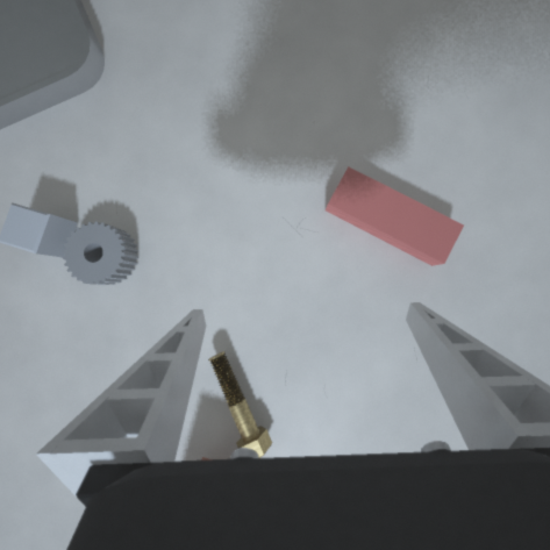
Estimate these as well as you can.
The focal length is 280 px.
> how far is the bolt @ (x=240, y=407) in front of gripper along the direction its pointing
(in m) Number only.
0.024
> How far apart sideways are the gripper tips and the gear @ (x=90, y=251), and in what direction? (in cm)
13.5 left
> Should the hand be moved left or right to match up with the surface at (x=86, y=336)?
left
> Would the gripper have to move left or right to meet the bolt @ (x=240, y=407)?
left
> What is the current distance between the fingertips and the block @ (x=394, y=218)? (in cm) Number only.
11.0
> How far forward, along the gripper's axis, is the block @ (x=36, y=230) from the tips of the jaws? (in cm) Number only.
8.5
